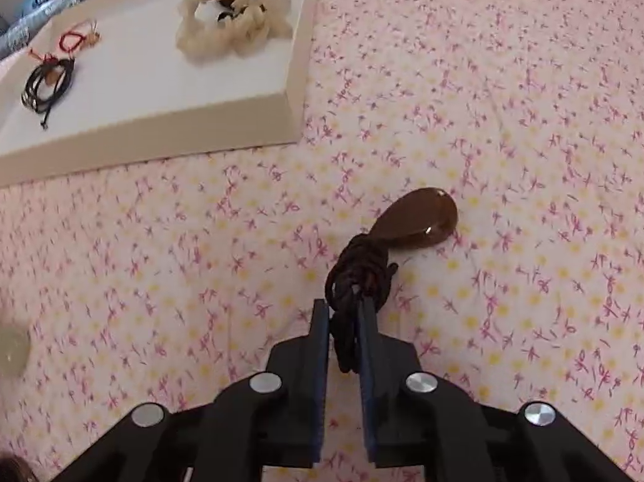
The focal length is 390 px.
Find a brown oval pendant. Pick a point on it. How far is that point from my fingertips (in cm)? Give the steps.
Where the fingertips would meet: at (343, 314), depth ≈ 12.9 cm
Brown oval pendant: at (419, 218), depth ≈ 15.0 cm
Ahead = object depth - fingertip depth = 15.0 - 12.9 = 2.1 cm
Right of the fingertips ≈ 3.0 cm
Down from the fingertips ≈ -3.3 cm
Distance = √(ahead² + right² + down²) = √(2.1² + 3.0² + (-3.3)²) = 4.9 cm
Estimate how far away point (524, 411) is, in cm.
6.6
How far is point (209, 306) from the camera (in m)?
0.15
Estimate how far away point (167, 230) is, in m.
0.17
